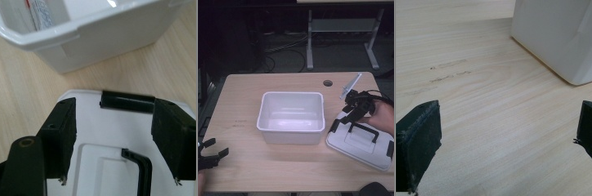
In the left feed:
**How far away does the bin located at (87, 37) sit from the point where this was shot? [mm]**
142 mm

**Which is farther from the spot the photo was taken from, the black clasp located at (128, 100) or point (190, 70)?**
Point (190, 70)

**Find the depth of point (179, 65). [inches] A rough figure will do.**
10 in

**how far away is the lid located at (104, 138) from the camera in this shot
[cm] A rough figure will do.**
23 cm

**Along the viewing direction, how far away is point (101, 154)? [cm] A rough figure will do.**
24 cm

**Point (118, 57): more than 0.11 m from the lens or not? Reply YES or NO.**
YES

